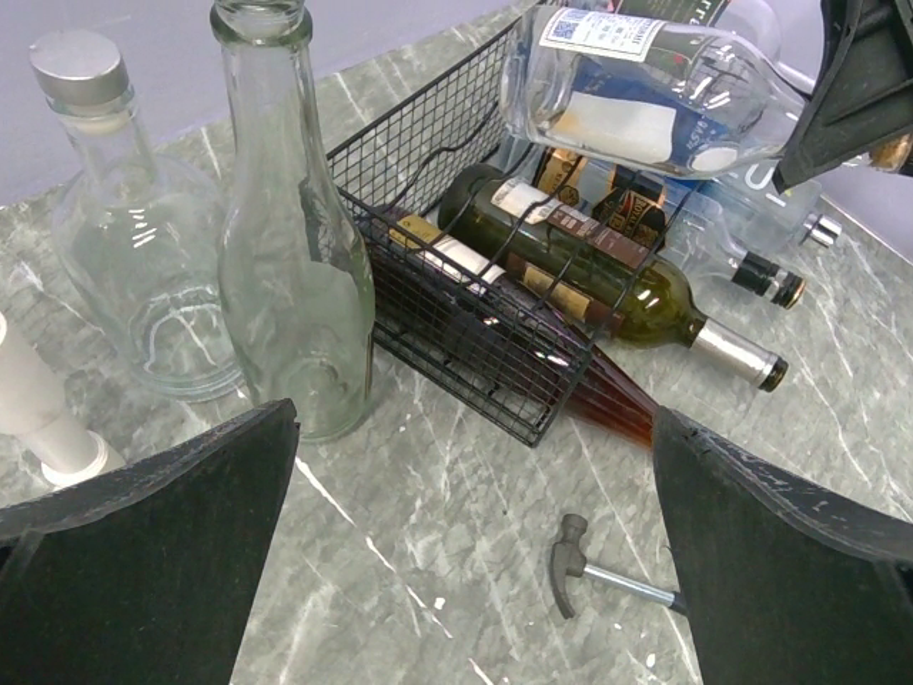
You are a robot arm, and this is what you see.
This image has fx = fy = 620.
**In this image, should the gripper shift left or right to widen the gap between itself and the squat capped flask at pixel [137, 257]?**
right

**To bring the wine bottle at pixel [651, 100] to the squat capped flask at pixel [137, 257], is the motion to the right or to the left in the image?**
left

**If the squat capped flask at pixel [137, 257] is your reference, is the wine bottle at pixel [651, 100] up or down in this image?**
up

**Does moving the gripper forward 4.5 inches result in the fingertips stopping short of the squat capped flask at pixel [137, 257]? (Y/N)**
Y

